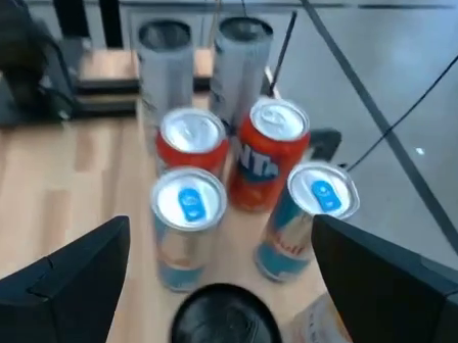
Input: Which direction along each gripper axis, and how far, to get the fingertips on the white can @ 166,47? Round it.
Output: left: 1 in, up: 2 in, forward: 9 in
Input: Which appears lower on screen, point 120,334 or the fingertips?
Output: point 120,334
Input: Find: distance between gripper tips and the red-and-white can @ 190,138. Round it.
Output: approx. 7 in
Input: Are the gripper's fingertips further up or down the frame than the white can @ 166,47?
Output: down
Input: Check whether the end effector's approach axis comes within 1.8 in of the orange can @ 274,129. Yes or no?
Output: no
